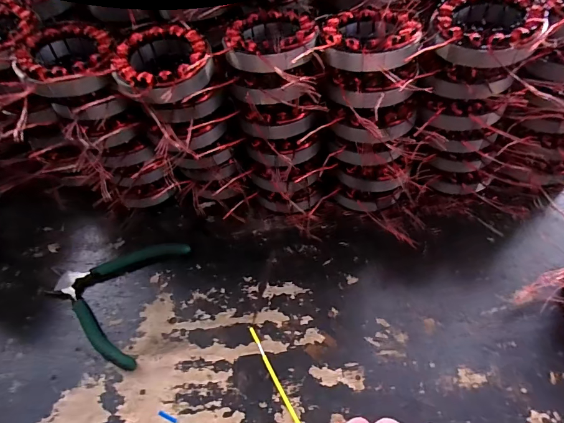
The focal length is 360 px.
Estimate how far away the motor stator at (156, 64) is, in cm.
32.6
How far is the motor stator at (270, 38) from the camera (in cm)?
33.5
